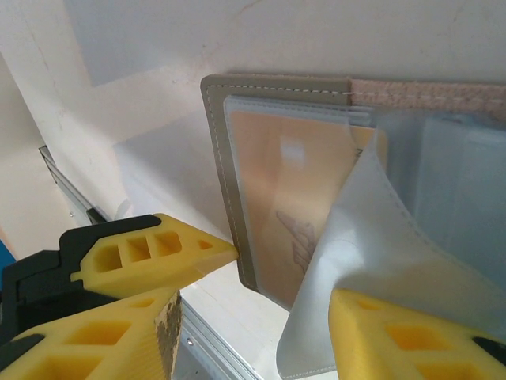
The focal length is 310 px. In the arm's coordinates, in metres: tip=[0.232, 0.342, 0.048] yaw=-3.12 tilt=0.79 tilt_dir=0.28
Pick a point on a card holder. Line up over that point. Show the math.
Card holder: pixel (217, 158)
Going straight down, the gripper lands at: (316, 246)
Offset right in the picture ~ -0.054 m
Offset up in the picture ~ 0.014 m
Picture right, in the arm's axes = (cos(yaw), sin(yaw)) = (cos(-3.12), sin(-3.12)) = (-1.000, -0.022)
Picture up, in the arm's axes = (-sin(yaw), cos(yaw)) = (0.022, -1.000)
Move = offset right * picture right + offset up * picture up = -0.054 * (-1.000, -0.022) + 0.014 * (0.022, -1.000) = (0.054, -0.013) m
Target = tip + move = (0.232, 0.342) + (0.054, -0.013) = (0.286, 0.329) m
Distance to move = sqrt(0.054**2 + (-0.013)**2) = 0.056 m
Already lined up (within 0.02 m)? 0.056 >= 0.02, so no
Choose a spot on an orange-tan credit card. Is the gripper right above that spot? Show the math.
Orange-tan credit card: pixel (292, 190)
Going straight down, the gripper lands at: (316, 246)
Offset right in the picture ~ -0.013 m
Offset up in the picture ~ 0.018 m
Picture right, in the arm's axes = (cos(yaw), sin(yaw)) = (cos(-3.12), sin(-3.12)) = (-1.000, -0.022)
Picture up, in the arm's axes = (-sin(yaw), cos(yaw)) = (0.022, -1.000)
Move = offset right * picture right + offset up * picture up = -0.013 * (-1.000, -0.022) + 0.018 * (0.022, -1.000) = (0.013, -0.018) m
Target = tip + move = (0.232, 0.342) + (0.013, -0.018) = (0.245, 0.324) m
Distance to move = sqrt(0.013**2 + (-0.018)**2) = 0.022 m
Lined up (within 0.02 m)? 0.022 >= 0.02, so no
